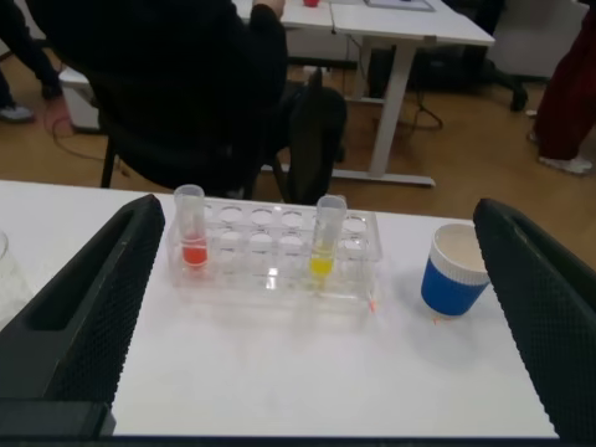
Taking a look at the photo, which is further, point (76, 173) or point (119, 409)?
point (76, 173)

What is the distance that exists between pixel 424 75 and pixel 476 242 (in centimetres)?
275.4

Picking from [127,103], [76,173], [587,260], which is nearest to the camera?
[127,103]

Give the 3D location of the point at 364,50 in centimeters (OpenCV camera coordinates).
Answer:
(42.0, -109.6, 257.0)

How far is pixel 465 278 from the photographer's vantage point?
16.32 inches

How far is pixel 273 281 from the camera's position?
48.8cm

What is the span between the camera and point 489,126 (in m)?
2.560

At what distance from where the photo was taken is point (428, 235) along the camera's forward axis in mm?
584

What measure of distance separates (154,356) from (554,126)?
2.349 m

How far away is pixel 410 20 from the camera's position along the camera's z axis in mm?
1583

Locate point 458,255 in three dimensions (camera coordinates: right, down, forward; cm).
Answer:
(17.9, 3.5, 45.1)

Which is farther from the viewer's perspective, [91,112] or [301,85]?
[91,112]

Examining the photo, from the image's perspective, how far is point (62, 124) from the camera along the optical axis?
2.194m

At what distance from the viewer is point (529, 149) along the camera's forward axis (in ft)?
7.699

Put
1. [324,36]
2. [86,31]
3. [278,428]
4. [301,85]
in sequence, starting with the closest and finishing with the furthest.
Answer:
[278,428] → [86,31] → [301,85] → [324,36]

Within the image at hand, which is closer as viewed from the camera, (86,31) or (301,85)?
(86,31)

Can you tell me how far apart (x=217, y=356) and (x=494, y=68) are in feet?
10.120

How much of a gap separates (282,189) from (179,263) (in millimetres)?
945

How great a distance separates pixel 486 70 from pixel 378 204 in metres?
1.717

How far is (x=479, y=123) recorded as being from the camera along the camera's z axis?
2.566m

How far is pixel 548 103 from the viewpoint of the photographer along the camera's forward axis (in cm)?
214.0

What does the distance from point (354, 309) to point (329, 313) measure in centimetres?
3.0

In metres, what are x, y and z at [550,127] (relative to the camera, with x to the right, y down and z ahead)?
(1.323, -0.503, 2.132)
